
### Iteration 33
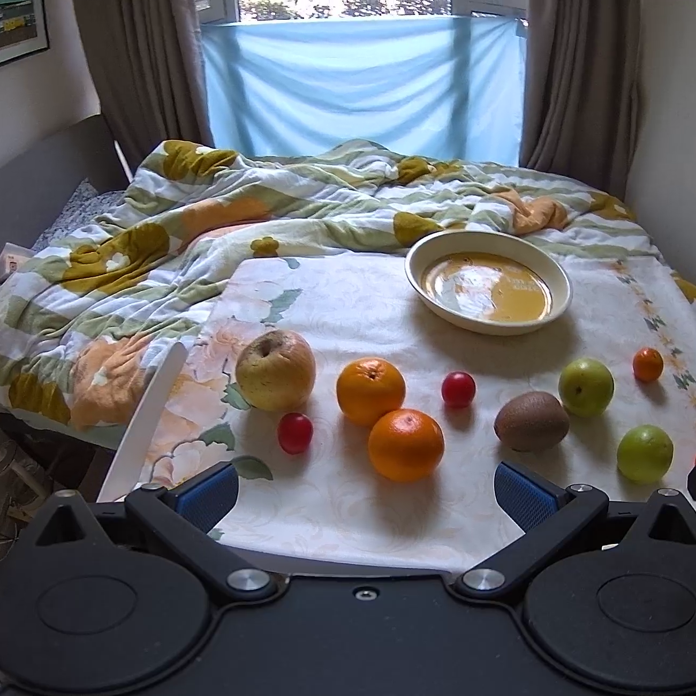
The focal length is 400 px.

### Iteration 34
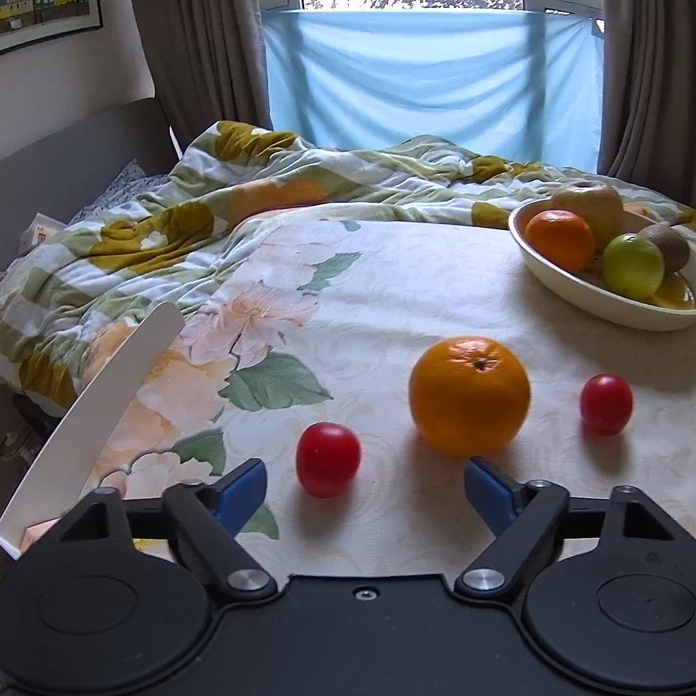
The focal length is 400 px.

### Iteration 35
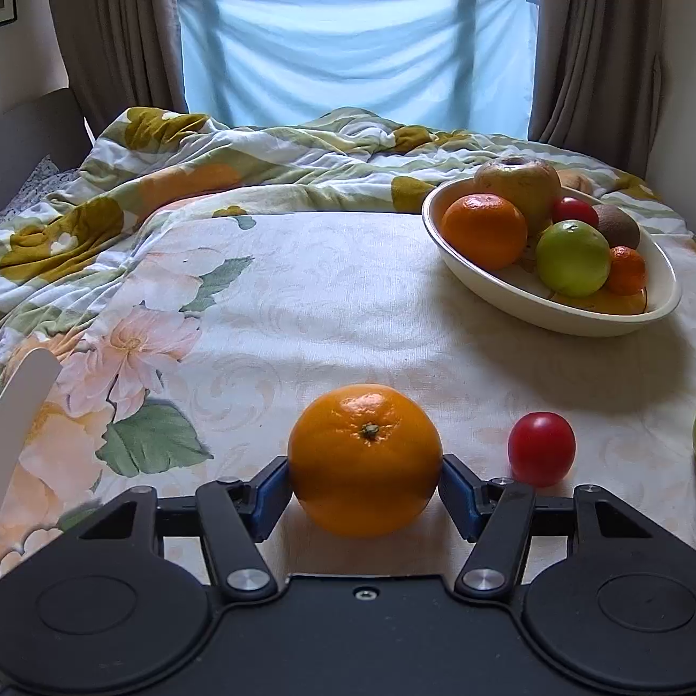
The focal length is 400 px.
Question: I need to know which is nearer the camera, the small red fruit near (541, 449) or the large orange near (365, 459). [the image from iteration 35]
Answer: The large orange is closer.

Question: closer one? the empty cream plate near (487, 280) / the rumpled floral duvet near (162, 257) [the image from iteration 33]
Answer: It's the empty cream plate.

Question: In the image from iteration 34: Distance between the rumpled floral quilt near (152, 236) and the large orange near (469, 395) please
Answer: About 93.0cm, straight-line.

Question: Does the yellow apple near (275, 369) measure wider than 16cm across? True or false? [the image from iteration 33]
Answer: false

